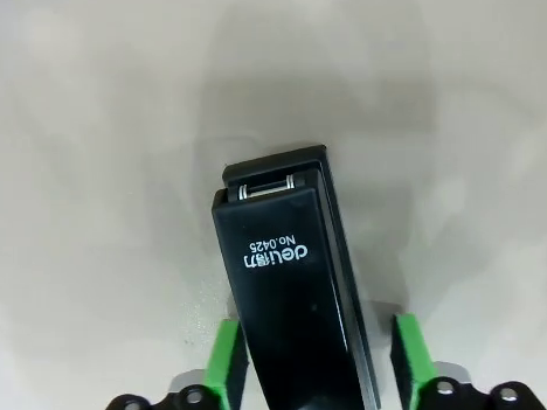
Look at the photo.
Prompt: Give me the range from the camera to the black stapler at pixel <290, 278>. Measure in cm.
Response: Close to 10.7cm.

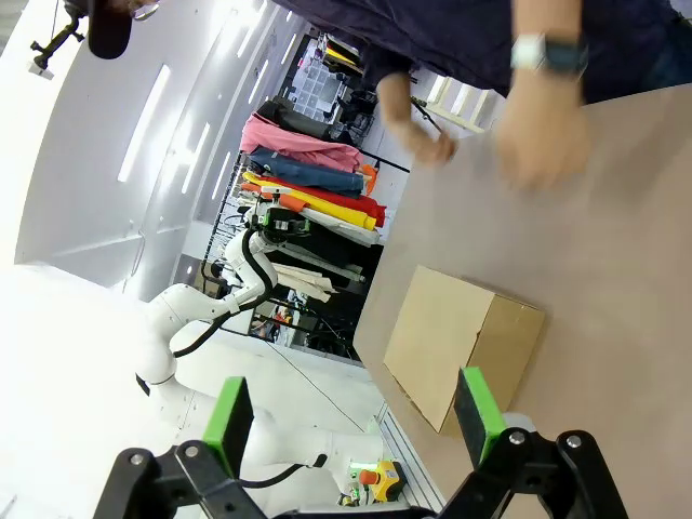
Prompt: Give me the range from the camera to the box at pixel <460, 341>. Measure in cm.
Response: Close to 45.9cm.

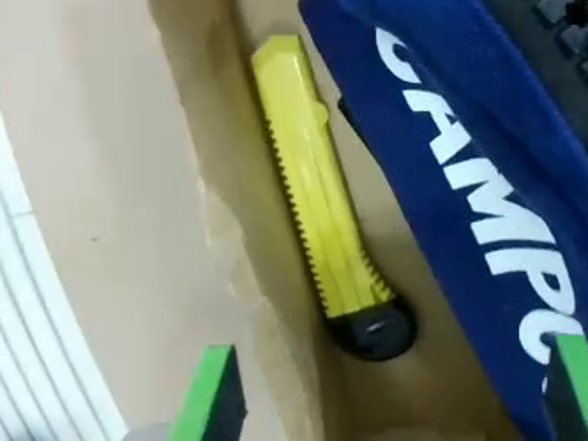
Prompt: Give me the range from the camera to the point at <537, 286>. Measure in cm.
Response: Close to 15.9cm.

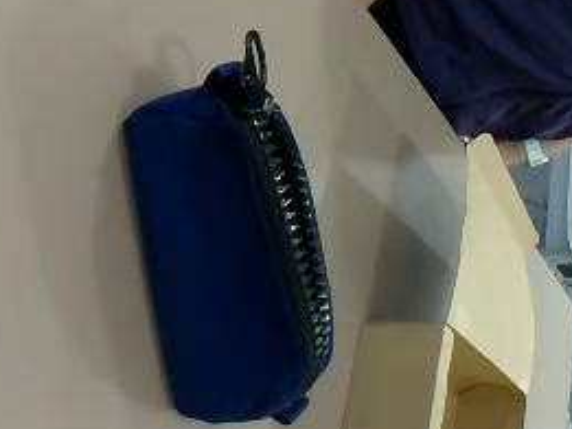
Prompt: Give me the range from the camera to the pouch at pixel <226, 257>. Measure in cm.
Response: Close to 46.7cm.

